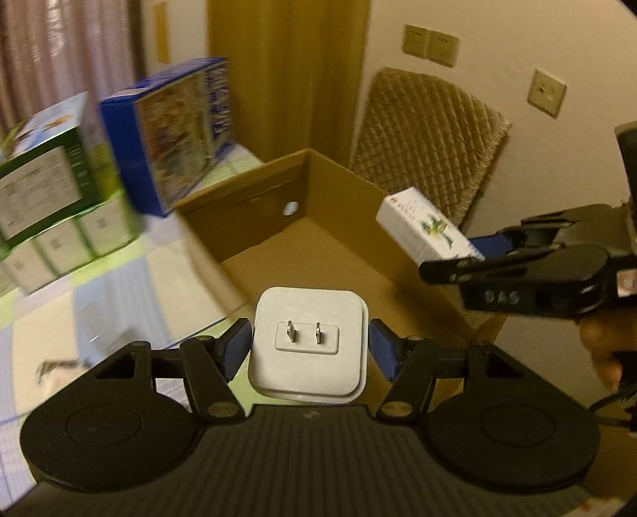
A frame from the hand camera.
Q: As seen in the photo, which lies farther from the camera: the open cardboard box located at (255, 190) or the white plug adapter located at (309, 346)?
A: the open cardboard box
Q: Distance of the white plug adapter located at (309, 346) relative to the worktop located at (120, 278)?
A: around 39.3 cm
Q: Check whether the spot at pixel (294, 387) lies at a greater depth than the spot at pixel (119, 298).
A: no
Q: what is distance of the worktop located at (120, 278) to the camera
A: around 39.4 cm
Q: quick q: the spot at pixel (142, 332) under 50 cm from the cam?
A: yes
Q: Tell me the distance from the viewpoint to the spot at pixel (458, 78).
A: around 60.8 cm
